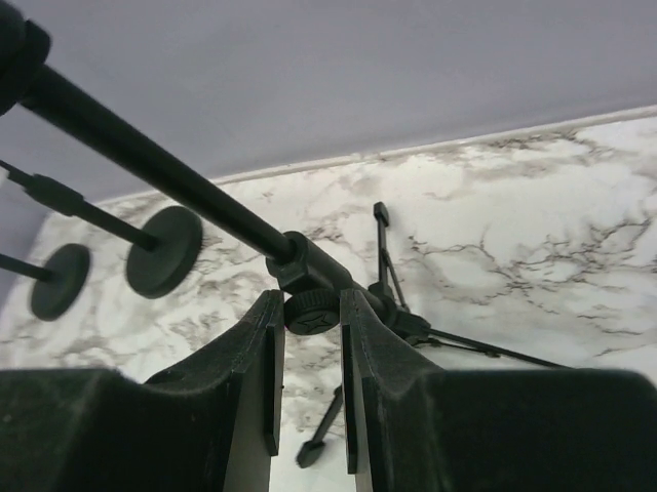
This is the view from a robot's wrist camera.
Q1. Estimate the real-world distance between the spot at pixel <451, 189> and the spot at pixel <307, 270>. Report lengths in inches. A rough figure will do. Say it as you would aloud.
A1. Eight inches.

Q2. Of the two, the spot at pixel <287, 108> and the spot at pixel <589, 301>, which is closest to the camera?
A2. The spot at pixel <589, 301>.

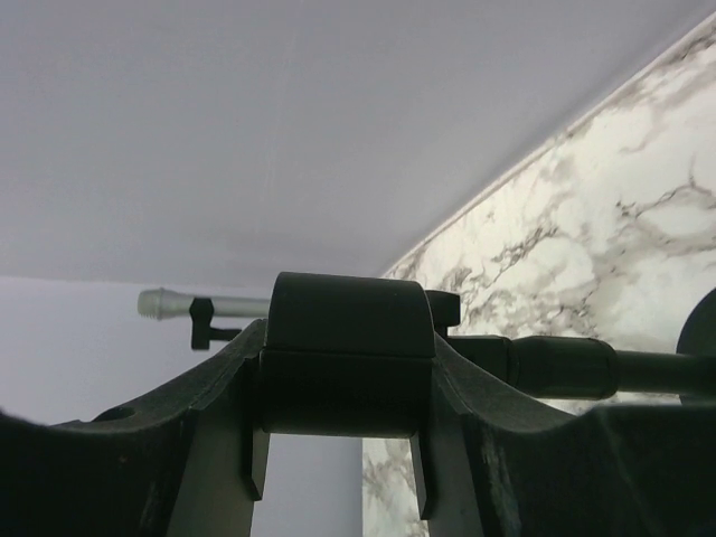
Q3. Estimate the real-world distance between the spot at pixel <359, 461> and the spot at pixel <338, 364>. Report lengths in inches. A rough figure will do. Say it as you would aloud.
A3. Thirty-three inches.

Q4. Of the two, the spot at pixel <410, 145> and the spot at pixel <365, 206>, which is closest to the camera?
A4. The spot at pixel <410, 145>.

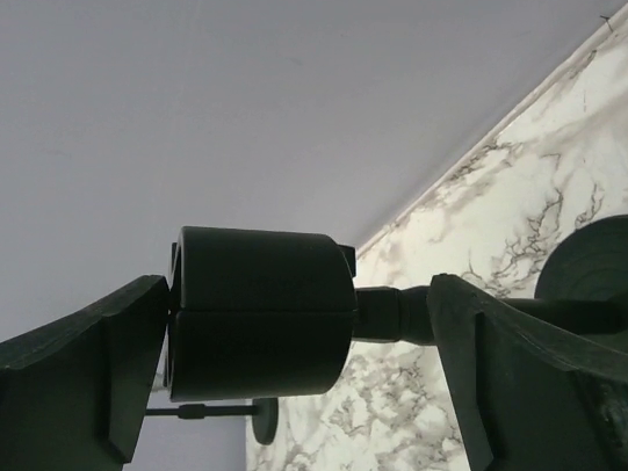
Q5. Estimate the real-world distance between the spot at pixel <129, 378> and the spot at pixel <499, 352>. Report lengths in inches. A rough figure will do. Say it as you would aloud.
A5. Three inches.

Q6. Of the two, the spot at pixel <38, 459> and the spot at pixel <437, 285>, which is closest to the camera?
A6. The spot at pixel <38, 459>.

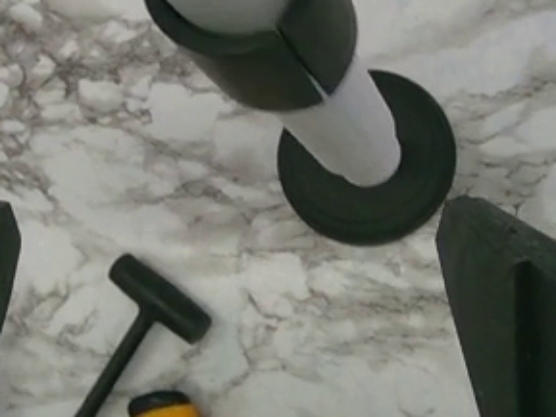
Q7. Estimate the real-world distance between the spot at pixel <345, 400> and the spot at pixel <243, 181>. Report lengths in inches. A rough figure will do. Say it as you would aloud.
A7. Six inches.

